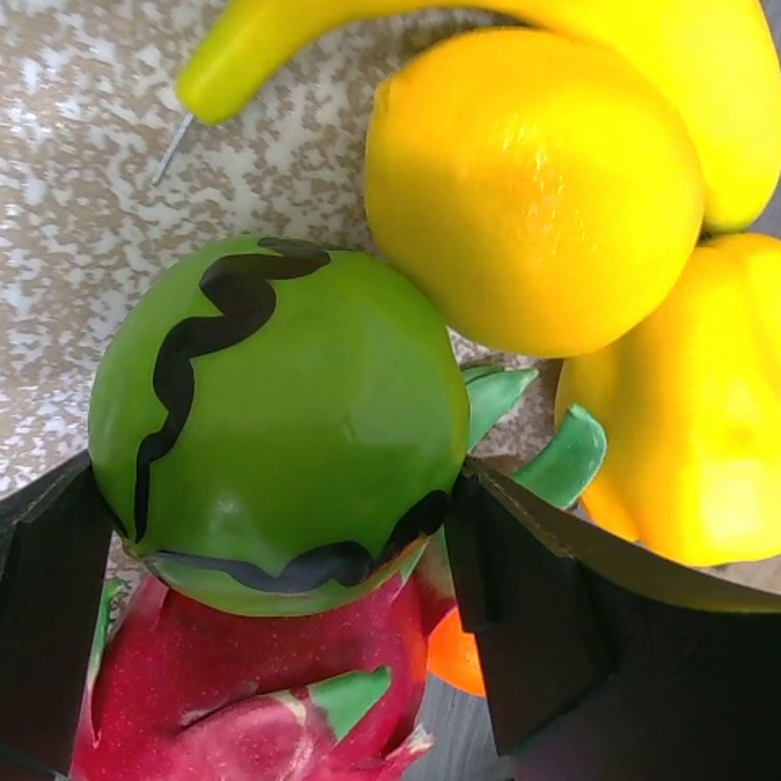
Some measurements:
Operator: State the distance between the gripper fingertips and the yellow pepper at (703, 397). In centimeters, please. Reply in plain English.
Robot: Distance from the fingertips to the yellow pepper at (703, 397): 10.5 centimeters.
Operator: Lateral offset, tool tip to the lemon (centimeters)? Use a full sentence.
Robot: Measured sideways from the fingers, the position of the lemon is 4.8 centimeters right.
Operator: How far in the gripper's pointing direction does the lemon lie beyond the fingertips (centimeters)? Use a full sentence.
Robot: The remaining forward travel before the fingers are even with the lemon is 2.6 centimeters.
